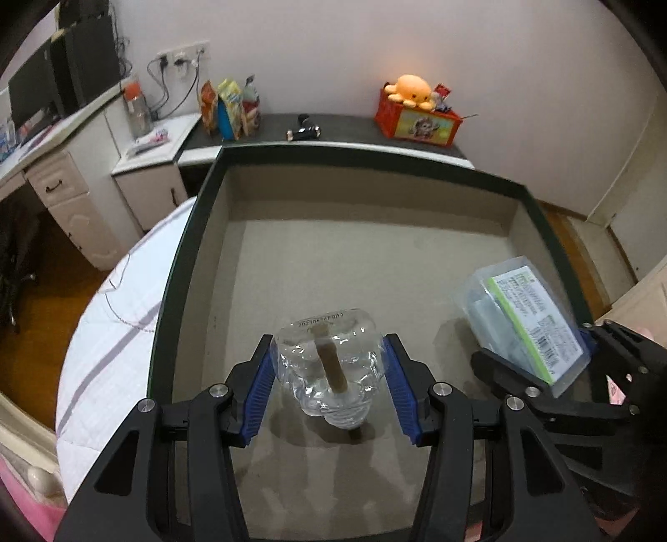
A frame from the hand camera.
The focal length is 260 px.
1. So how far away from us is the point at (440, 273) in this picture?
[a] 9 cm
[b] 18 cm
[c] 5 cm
[b]
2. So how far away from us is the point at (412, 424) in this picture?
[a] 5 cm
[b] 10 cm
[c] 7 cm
[c]
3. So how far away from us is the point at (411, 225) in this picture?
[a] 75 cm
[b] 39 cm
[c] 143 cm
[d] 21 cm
[d]
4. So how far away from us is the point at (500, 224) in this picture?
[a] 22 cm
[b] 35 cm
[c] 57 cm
[a]
